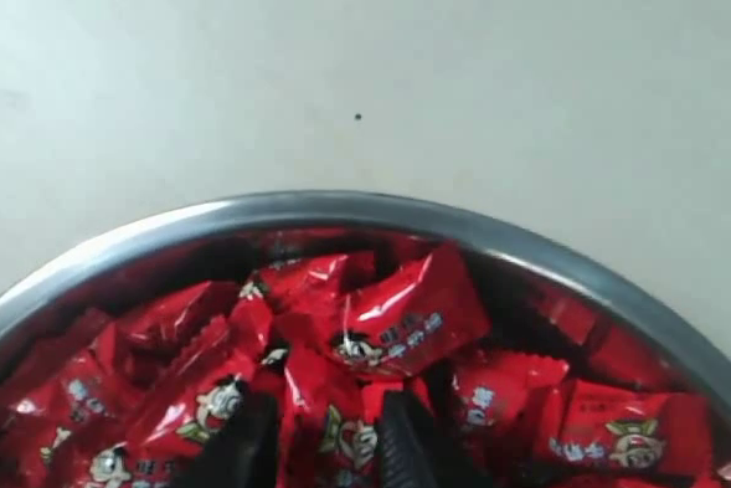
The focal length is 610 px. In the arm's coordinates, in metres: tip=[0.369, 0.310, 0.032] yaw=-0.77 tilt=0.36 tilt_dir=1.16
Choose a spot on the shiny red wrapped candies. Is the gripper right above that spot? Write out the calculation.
Shiny red wrapped candies: at (345, 442)
Where the gripper would land: (335, 419)
Error right in the picture ≈ 0.002 m
Error up in the picture ≈ -0.005 m
Picture right, in the arm's axes = (cos(yaw), sin(yaw)) = (cos(-0.77), sin(-0.77)) = (0.718, -0.696)
Picture up, in the arm's axes = (-sin(yaw), cos(yaw)) = (0.696, 0.718)
Move = error right * picture right + error up * picture up = 0.002 * (0.718, -0.696) + (-0.005) * (0.696, 0.718) = (-0.002, -0.005) m
Target = tip + move = (0.369, 0.310) + (-0.002, -0.005) = (0.367, 0.305) m
Length of the move = sqrt((-0.002)^2 + (-0.005)^2) = 0.005 m
Lined up (within 0.02 m)? 0.005 < 0.02, so yes
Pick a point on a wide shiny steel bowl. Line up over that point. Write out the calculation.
Wide shiny steel bowl: at (309, 207)
Where the gripper would land: (335, 419)
Error right in the picture ≈ -0.007 m
Error up in the picture ≈ 0.046 m
Picture right, in the arm's axes = (cos(yaw), sin(yaw)) = (cos(-0.77), sin(-0.77)) = (0.718, -0.696)
Picture up, in the arm's axes = (-sin(yaw), cos(yaw)) = (0.696, 0.718)
Move = error right * picture right + error up * picture up = -0.007 * (0.718, -0.696) + 0.046 * (0.696, 0.718) = (0.027, 0.038) m
Target = tip + move = (0.369, 0.310) + (0.027, 0.038) = (0.396, 0.348) m
Length of the move = sqrt(0.027^2 + 0.038^2) = 0.047 m
Lined up to begin with (within 0.02 m)? 0.047 >= 0.02, so no
